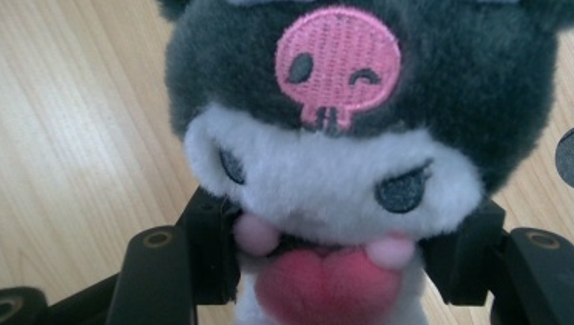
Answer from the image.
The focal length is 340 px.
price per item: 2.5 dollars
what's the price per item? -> 2.5 dollars
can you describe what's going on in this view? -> a plush character with a dark hood and a white face is right in front of the camera, with black gripper parts on either side of it. it has a pink skull on its forehead and a pinkish-red heart shape below its face. behind it is a light wood-look surface.
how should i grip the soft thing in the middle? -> gently, without squeezing too hard
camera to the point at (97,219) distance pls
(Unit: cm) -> around 25.5 centimetres
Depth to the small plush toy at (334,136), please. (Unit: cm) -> around 6.6 centimetres
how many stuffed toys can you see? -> just one
